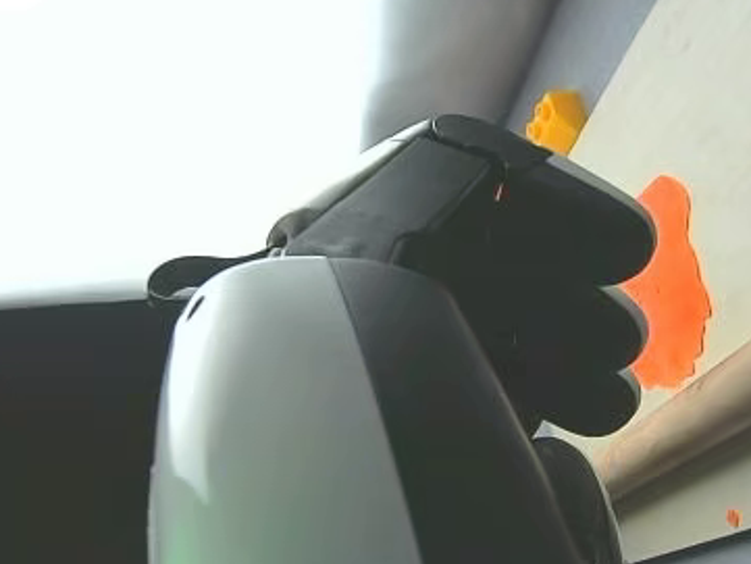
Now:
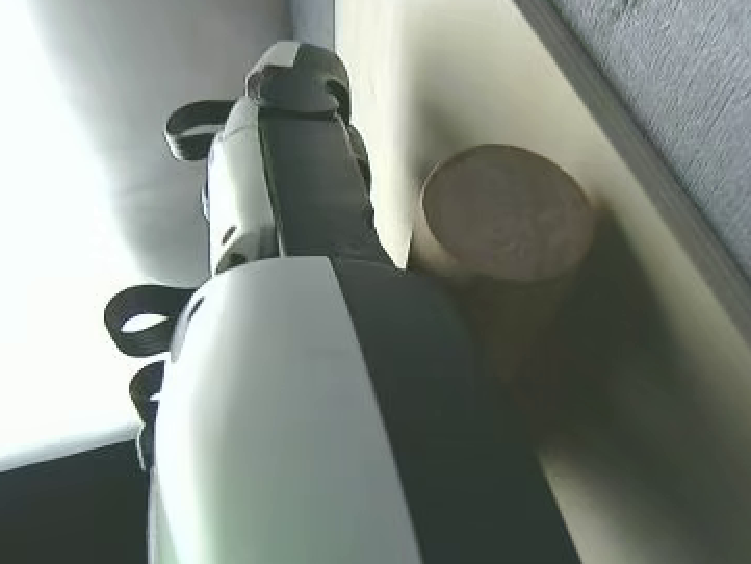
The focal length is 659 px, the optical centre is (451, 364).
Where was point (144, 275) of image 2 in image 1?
[342, 152]
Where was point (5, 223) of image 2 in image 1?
[264, 85]
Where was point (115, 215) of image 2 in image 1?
[346, 97]
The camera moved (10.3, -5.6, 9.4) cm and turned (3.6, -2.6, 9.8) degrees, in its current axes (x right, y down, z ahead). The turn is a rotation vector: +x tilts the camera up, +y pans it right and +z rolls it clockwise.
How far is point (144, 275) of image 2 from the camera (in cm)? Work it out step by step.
In image 1: (342, 152)
Lens distortion: small
With the camera's turn undone = (342, 152) rotated by (-3.6, 2.6, -9.8) degrees = (344, 216)
Shift in x = 344 - 144 = 200 px
Pixels from centre = 344 - 451 = -107 px
Depth = (focal length * move right - pixels from centre * move ahead) / shift = (659 * 10.3 - (-107) * 9.4) / 200 = (6787.7 - (-1005.8)) / 200 = 7793.5 / 200 = 39.0 cm
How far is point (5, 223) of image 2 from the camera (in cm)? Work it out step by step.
In image 1: (264, 85)
Lens distortion: too large to triangulate
Estimated depth: about 32.8 cm
